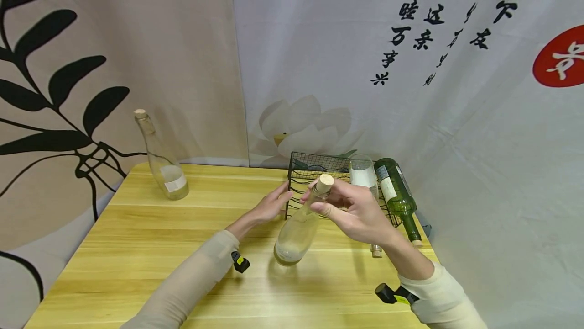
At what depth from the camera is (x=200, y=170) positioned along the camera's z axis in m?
0.803

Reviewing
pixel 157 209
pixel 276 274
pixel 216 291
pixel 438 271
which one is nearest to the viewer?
pixel 438 271

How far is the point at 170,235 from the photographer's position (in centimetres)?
60.2

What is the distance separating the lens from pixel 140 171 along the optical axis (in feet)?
2.405

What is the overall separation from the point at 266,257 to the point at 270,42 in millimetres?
595

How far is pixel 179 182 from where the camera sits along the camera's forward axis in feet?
2.116

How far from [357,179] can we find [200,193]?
506 mm

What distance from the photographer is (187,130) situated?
0.671m

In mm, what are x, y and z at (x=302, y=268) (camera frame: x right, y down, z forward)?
(18, 309, 589)

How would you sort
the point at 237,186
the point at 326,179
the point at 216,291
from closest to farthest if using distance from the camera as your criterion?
the point at 326,179, the point at 216,291, the point at 237,186

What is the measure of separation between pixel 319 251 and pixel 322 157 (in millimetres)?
323

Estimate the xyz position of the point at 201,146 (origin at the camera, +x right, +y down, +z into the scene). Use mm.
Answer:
(-312, -68, 724)

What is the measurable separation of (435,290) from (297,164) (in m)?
0.508

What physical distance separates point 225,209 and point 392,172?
56.5 cm

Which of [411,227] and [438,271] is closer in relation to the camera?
[438,271]

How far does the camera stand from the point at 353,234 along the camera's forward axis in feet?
1.050

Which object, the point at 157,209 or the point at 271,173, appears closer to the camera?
the point at 157,209

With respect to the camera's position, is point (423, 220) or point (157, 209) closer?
point (157, 209)

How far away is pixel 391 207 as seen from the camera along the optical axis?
0.631 metres

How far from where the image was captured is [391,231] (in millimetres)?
327

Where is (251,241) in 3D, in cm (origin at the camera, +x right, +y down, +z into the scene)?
(-12.8, 24.4, 62.9)

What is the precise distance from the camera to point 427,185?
746 mm

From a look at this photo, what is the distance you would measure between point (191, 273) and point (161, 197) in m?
0.381
